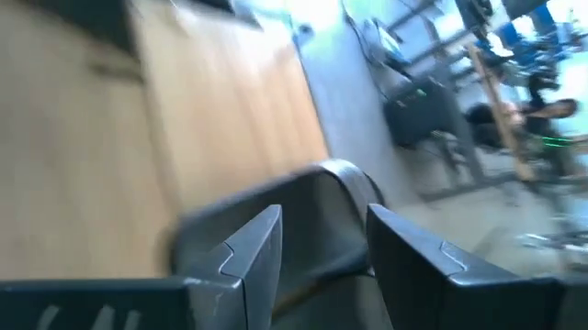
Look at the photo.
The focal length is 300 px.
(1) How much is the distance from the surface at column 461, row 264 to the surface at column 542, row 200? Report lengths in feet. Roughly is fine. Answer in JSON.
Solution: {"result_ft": 18}
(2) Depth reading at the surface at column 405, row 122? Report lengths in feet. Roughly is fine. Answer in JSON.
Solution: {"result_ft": 9}
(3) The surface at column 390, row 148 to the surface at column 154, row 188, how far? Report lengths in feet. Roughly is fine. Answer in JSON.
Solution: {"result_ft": 8}
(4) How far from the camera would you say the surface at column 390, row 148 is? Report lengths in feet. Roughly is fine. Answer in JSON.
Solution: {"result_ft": 9}
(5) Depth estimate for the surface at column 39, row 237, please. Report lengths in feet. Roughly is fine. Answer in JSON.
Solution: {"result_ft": 1}
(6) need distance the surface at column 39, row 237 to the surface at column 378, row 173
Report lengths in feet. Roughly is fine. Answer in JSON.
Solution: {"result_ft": 8}
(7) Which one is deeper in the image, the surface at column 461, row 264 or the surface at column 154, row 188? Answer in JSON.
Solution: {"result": "surface at column 154, row 188"}
